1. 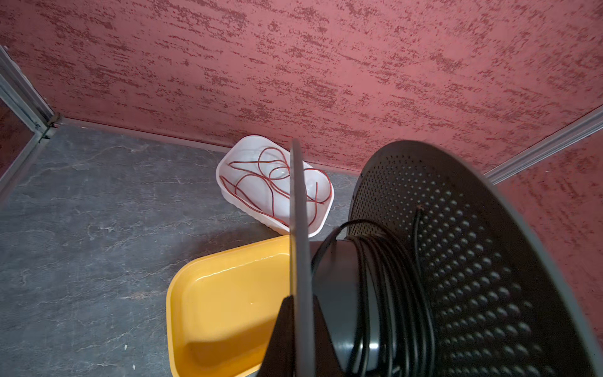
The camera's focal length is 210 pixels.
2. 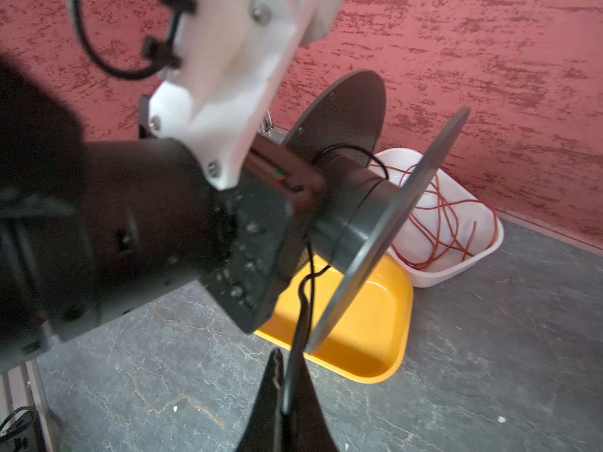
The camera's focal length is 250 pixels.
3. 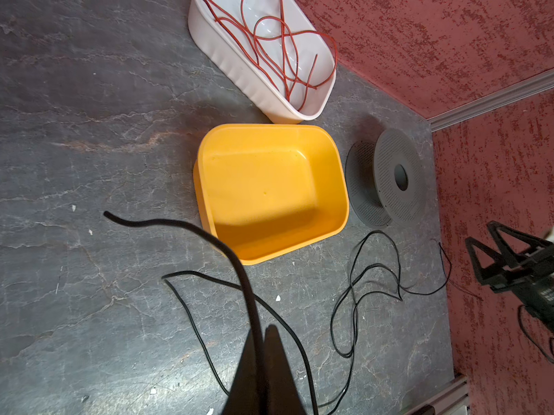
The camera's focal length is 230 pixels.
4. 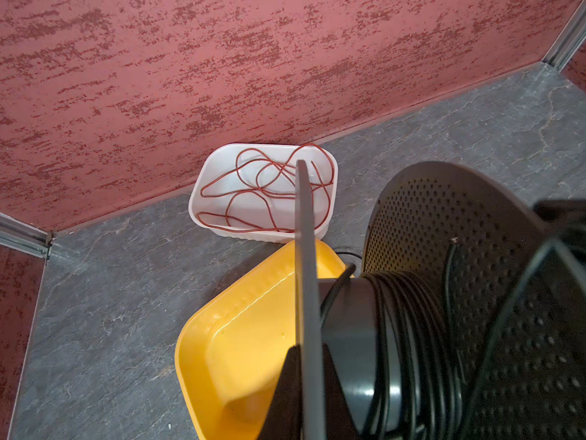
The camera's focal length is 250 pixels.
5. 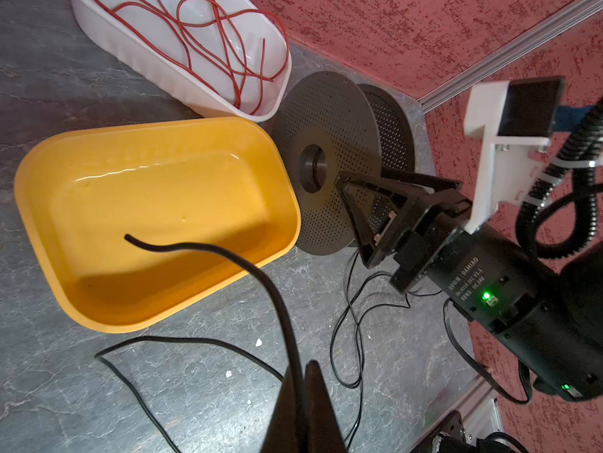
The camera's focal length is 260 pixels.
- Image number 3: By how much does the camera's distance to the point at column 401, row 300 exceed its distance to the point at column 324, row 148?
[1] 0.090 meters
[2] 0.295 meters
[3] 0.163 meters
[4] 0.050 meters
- 3
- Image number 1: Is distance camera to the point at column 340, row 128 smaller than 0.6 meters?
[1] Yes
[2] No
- 1
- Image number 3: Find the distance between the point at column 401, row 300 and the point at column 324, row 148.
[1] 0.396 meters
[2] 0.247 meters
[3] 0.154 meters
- 1
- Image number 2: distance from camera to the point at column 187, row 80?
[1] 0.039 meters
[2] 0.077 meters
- 2
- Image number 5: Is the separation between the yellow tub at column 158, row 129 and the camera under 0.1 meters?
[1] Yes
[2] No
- 2
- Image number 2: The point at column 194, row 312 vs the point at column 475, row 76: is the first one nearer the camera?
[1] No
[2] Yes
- 1
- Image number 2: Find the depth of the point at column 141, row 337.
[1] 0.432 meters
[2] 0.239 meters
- 1
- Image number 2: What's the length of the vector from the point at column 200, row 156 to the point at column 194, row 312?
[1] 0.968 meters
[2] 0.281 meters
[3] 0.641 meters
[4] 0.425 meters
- 4
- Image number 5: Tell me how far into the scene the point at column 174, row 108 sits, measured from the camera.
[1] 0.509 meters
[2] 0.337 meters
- 2
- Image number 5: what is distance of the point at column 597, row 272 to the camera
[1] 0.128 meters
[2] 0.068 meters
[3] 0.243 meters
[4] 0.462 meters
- 1
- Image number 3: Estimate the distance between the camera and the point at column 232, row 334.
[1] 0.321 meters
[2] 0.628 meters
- 1
